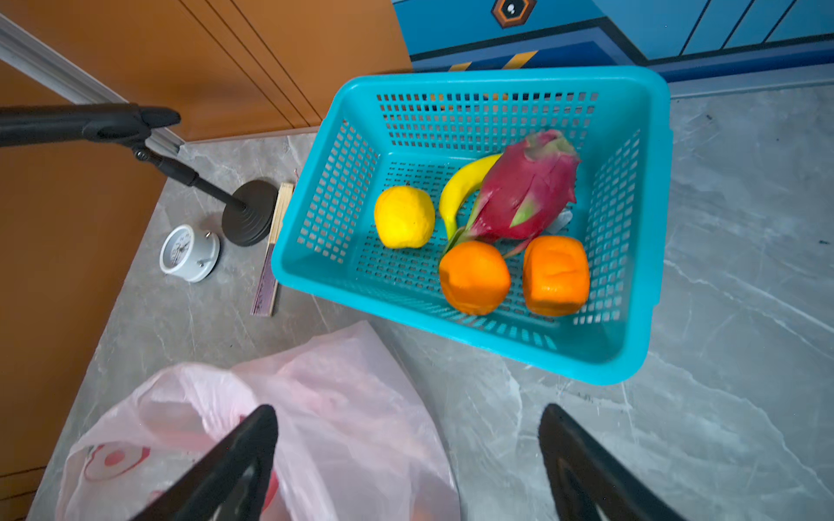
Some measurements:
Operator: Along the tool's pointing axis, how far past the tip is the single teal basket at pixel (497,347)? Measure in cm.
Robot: 11.1 centimetres
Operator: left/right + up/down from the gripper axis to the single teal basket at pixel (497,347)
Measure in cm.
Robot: right 7.3 centimetres, then down 7.7 centimetres
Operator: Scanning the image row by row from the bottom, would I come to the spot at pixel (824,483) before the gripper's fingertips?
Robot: yes
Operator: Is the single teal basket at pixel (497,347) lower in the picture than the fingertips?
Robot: no
